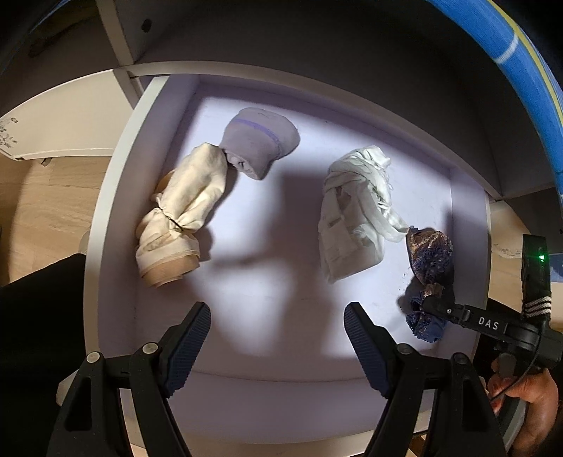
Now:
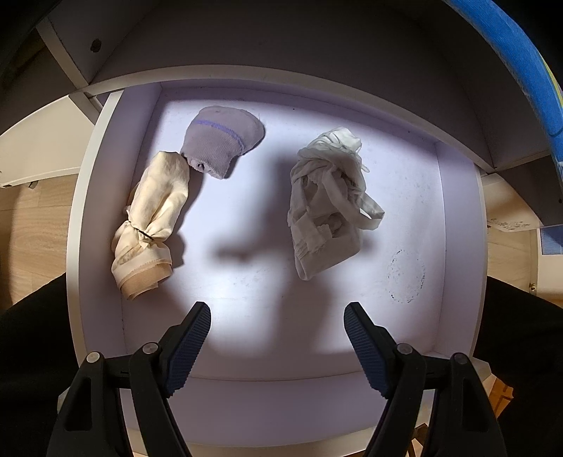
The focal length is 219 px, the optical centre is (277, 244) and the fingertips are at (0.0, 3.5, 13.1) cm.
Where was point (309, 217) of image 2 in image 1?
[344, 224]
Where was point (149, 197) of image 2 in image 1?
[188, 186]
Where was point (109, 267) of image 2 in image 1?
[132, 252]
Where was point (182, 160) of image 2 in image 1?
[222, 155]
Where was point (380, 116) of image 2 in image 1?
[403, 138]
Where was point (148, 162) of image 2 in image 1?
[183, 152]
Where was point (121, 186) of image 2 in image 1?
[152, 172]
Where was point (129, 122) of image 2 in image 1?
[168, 109]
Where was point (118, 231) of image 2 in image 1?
[146, 217]
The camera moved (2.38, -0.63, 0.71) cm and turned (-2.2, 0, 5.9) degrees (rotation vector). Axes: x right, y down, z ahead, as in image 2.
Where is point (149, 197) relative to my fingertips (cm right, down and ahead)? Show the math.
Match in image 1: (188, 186)
Lens distortion: too large to triangulate
Estimated depth ≈ 14.2 cm
Right of the camera ≈ -9.7 cm
Down from the camera ≈ -3.6 cm
From the fingertips = (right, down, depth) - fingertips = (-9.7, -3.6, 14.2) - (0.0, 3.5, 13.1) = (-9.7, -7.1, 1.1) cm
If I closed now, would that point be between the fingertips? no
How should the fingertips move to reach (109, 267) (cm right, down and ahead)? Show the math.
Match in image 1: (132, 252)
Lens distortion: too large to triangulate
Estimated depth ≈ 15.2 cm
Right of the camera ≈ -15.0 cm
Down from the camera ≈ 2.1 cm
From the fingertips = (right, down, depth) - fingertips = (-15.0, 2.1, 15.2) - (0.0, 3.5, 13.1) = (-15.0, -1.4, 2.1) cm
If I closed now, would that point be between the fingertips? no
